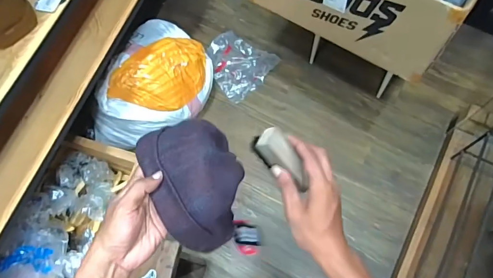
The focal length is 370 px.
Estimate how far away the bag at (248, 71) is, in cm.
174.8
